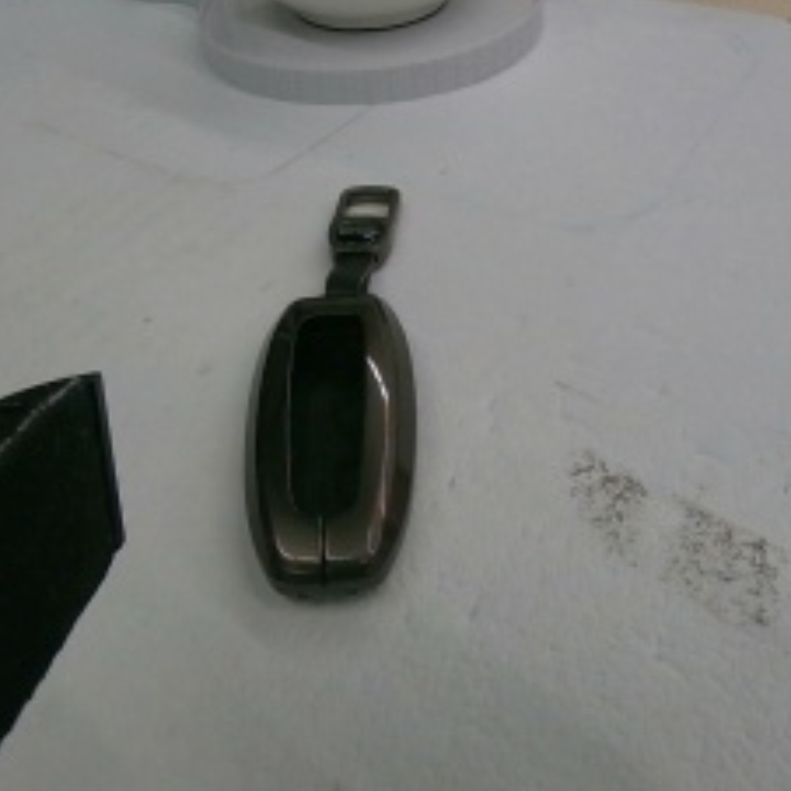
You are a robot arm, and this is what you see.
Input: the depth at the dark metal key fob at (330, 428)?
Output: 18.7 centimeters
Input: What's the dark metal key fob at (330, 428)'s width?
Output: 4.0 centimeters
